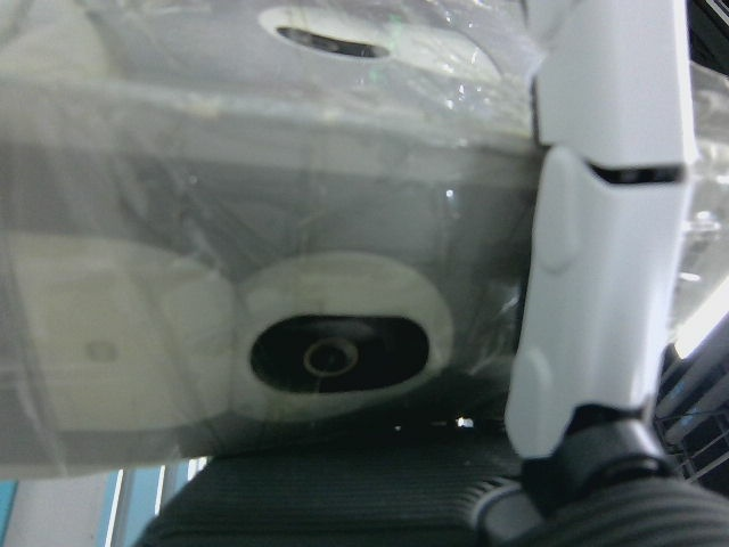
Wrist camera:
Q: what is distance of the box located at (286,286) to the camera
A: The camera is 13 centimetres from the box located at (286,286).
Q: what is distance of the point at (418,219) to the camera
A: The camera is 13 centimetres from the point at (418,219).
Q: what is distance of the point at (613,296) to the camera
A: The camera is 10 centimetres from the point at (613,296).
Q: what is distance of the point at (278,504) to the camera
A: The camera is 13 centimetres from the point at (278,504).
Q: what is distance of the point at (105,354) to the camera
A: The camera is 14 centimetres from the point at (105,354).
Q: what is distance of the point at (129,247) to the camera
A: The camera is 13 centimetres from the point at (129,247).
